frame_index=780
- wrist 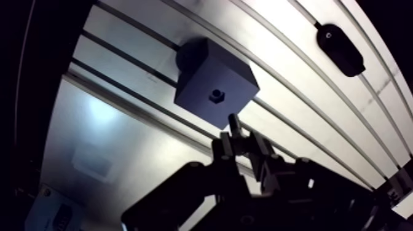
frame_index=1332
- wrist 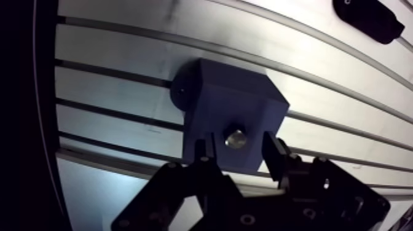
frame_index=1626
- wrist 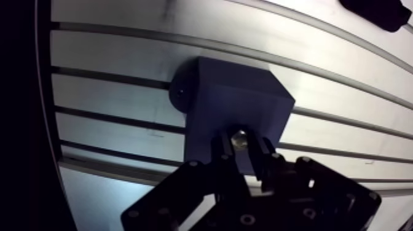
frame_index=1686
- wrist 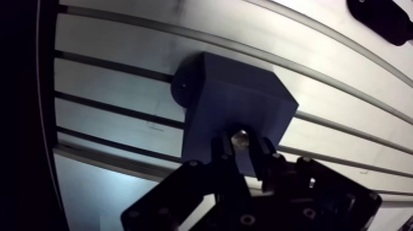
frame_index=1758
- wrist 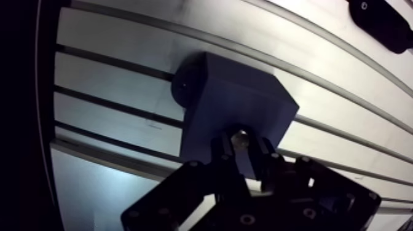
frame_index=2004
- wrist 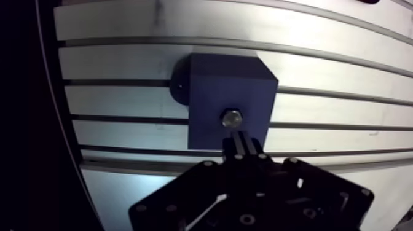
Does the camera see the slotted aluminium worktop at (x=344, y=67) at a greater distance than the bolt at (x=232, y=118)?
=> Yes.
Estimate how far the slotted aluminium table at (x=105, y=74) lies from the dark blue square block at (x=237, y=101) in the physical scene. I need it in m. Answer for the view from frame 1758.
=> 0.144 m.
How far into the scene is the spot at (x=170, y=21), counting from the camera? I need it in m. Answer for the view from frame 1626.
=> 0.204 m.
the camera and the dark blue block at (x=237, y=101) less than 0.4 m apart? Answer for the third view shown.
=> Yes.
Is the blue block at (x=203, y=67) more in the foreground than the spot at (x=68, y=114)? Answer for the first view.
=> Yes.
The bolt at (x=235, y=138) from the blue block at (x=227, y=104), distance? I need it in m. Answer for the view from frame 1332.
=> 0.028 m.
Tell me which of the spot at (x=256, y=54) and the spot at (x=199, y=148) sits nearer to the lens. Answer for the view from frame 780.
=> The spot at (x=256, y=54).
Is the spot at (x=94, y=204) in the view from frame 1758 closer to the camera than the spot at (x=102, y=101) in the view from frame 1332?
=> No.
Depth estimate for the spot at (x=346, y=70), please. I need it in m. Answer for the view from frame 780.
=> 0.312 m.
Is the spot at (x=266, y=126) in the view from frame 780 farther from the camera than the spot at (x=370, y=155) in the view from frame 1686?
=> Yes.
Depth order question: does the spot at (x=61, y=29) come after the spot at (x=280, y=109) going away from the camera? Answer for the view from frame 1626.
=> Yes.
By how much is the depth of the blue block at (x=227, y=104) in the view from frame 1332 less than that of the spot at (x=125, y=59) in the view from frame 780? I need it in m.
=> 0.146 m.
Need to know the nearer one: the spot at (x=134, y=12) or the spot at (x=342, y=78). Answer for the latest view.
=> The spot at (x=134, y=12).
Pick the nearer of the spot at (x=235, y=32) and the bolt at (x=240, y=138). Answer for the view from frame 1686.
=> The bolt at (x=240, y=138).
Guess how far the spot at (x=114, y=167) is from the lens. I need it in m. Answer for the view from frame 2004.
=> 0.321 m.
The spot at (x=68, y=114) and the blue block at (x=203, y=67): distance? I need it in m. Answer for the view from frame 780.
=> 0.260 m.
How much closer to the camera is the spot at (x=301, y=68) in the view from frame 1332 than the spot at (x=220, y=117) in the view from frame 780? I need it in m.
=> 0.054 m.
